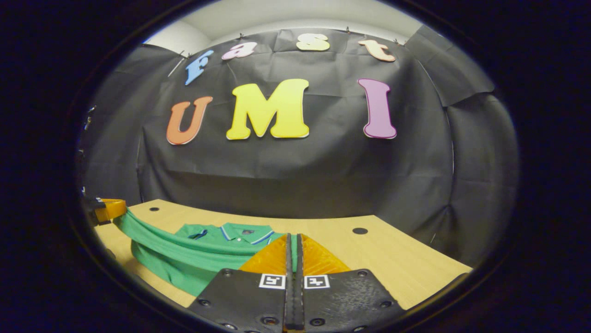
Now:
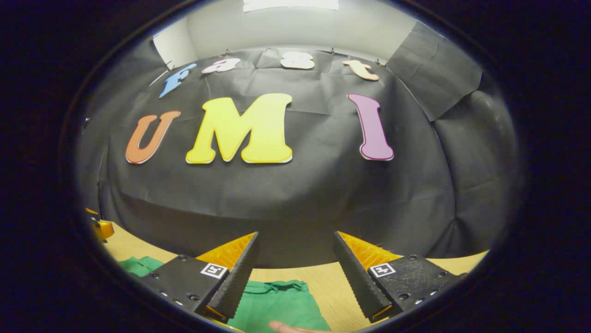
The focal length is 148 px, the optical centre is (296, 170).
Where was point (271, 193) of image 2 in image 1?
[293, 160]
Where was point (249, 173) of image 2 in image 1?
[277, 145]
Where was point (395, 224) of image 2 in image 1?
[391, 193]
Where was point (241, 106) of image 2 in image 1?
[266, 91]
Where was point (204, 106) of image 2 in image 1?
[234, 92]
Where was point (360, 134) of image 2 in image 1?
[366, 115]
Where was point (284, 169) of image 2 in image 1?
[303, 141]
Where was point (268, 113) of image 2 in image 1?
[289, 97]
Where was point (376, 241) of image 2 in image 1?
[373, 205]
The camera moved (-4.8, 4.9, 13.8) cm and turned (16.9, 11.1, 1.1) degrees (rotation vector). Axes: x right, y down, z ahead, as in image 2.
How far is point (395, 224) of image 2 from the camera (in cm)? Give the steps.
In image 1: (391, 193)
Lens distortion: too large to triangulate
Estimated depth ≈ 40.9 cm
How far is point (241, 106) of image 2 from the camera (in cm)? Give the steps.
In image 1: (266, 91)
Lens distortion: too large to triangulate
Estimated depth ≈ 46.4 cm
